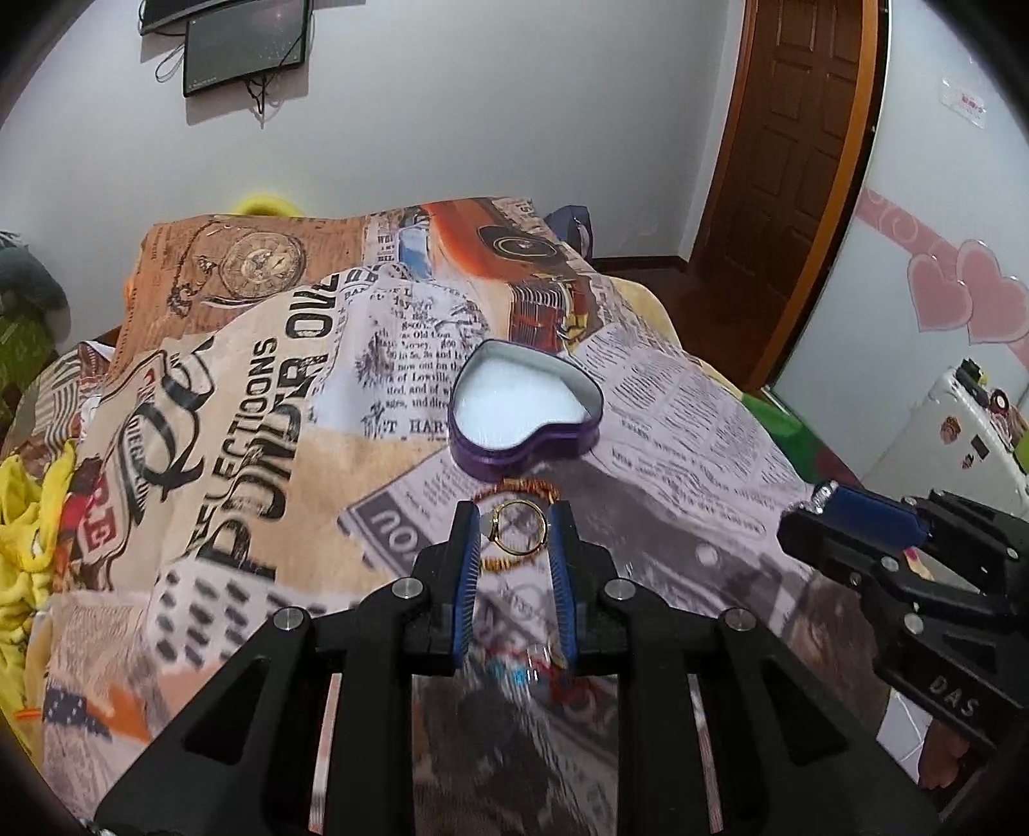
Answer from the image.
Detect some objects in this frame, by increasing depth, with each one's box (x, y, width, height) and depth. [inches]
1. brown beaded bracelet: [471, 478, 89, 26]; 9.1 in
2. purple heart-shaped tin: [448, 339, 156, 143]; 9.6 in
3. yellow cloth: [610, 277, 133, 123]; 21.3 in
4. dark blue bag: [544, 205, 49, 56]; 52.8 in

